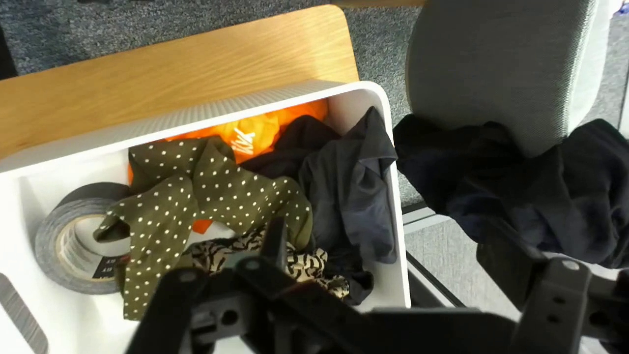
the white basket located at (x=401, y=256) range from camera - 15 inches.
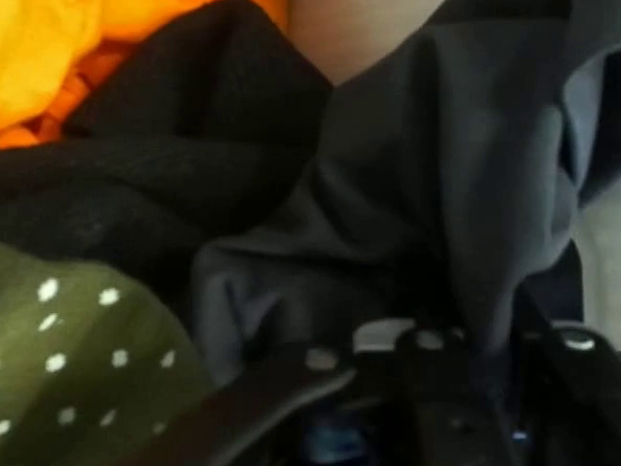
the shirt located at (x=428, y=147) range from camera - 5 inches.
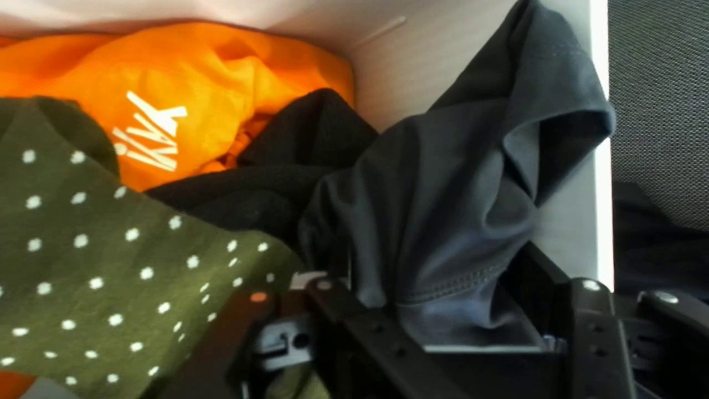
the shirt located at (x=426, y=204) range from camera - 5 inches.
